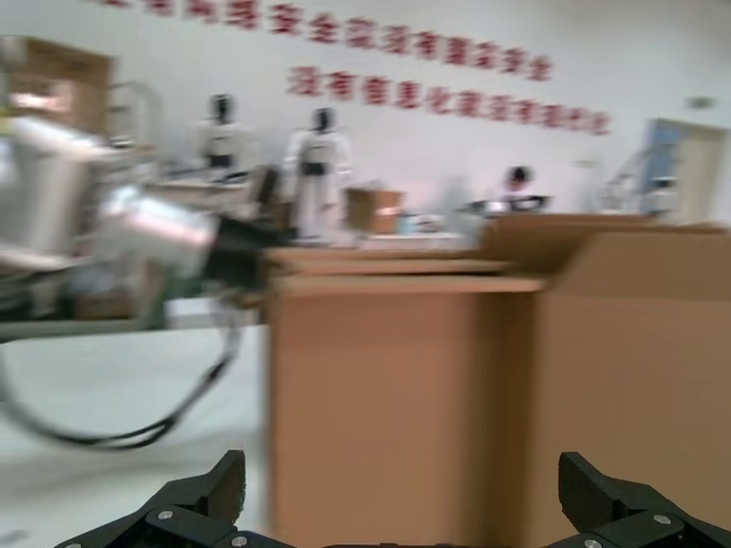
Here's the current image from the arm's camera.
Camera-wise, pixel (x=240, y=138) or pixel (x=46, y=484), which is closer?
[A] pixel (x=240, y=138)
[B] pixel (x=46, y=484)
[B] pixel (x=46, y=484)

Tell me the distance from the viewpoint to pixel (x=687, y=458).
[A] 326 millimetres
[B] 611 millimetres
[A] 326 millimetres

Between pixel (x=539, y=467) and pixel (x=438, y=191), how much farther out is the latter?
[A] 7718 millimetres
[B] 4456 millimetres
[B] 4456 millimetres

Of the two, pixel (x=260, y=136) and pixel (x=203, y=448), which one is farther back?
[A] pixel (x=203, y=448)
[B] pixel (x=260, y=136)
[B] pixel (x=260, y=136)

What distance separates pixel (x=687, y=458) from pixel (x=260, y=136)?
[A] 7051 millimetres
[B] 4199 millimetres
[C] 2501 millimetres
[B] 4199 millimetres

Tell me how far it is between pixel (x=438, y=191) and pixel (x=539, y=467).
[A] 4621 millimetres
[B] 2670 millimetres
[A] 4621 millimetres

